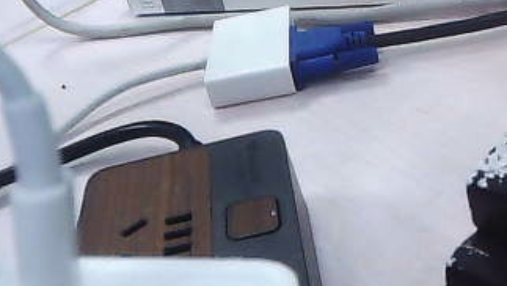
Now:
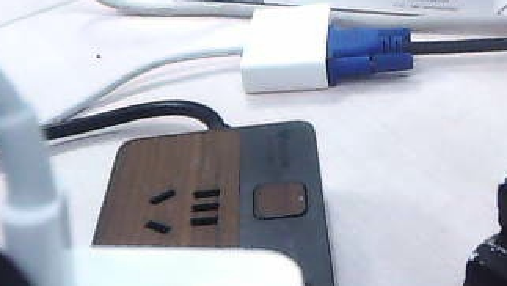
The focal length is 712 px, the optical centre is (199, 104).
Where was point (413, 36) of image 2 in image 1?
[376, 29]
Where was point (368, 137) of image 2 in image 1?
[340, 140]
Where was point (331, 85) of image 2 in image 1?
[299, 89]
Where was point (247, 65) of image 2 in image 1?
[211, 78]
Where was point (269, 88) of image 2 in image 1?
[236, 100]
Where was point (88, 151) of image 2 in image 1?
hidden
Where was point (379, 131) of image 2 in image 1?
[350, 132]
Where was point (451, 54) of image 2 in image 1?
[416, 41]
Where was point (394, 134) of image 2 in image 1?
[366, 133]
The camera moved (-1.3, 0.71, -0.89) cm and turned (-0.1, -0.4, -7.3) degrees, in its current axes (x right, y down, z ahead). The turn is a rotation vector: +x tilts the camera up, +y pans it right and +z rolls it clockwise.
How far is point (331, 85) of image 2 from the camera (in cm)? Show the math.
Same point in image 1: (299, 89)
Lens distortion: small
Without the rotation = (299, 89) rotated by (0.1, 0.4, 7.3) degrees = (305, 101)
Disparity in x = 305 − 331 = -26 px
Pixels from centre = 305 − 199 = 106 px
Depth = (focal length × move right − pixels from centre × move ahead) ÷ disparity = (712 × (-1.3) − 106 × (-0.89)) ÷ (-26) = (-925.6 − (-94.34)) ÷ (-26) = -831.26 ÷ (-26) = 32.0 cm
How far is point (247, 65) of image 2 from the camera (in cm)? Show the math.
Same point in image 1: (211, 78)
Lens distortion: small
Without the rotation = (211, 78) rotated by (0.1, 0.4, 7.3) degrees = (219, 79)
Disparity in x = 219 − 247 = -28 px
Pixels from centre = 219 − 199 = 20 px
Depth = (focal length × move right − pixels from centre × move ahead) ÷ disparity = (712 × (-1.3) − 20 × (-0.89)) ÷ (-28) = (-925.6 − (-17.8)) ÷ (-28) = -907.8 ÷ (-28) = 32.4 cm
